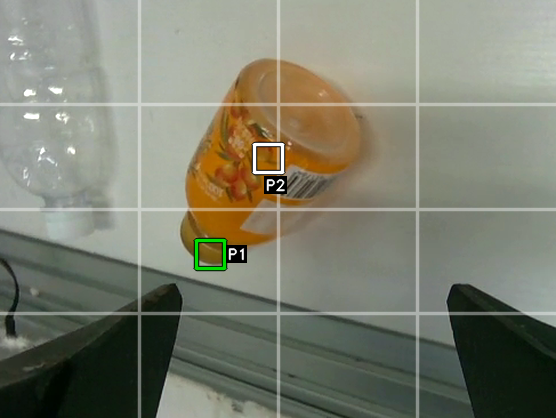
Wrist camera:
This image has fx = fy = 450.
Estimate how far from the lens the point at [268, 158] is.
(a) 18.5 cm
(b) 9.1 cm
(a)
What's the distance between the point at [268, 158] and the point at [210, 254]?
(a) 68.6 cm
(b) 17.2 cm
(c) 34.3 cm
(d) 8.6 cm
(d)
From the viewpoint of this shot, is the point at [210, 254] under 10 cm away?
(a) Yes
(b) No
(b)
